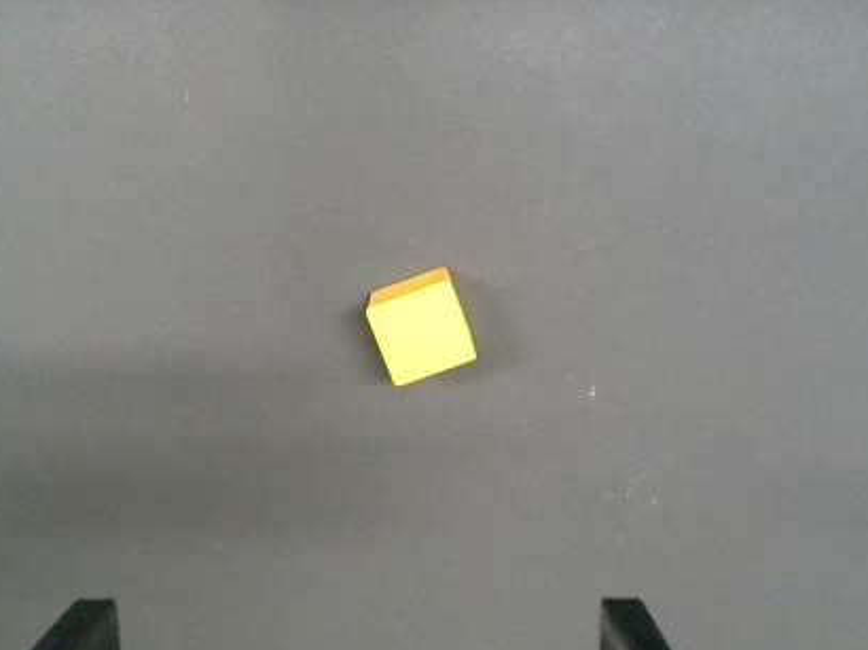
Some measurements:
**Not the length, the width: how wide is the small bright yellow cube block at (418, 329)? Use a full sentence.**
In reality, the small bright yellow cube block at (418, 329) is 5.4 cm wide.

**Camera-to-small bright yellow cube block at (418, 329) range? Use a full sentence.**
From where the picture was taken, the small bright yellow cube block at (418, 329) is about 46.9 cm away.

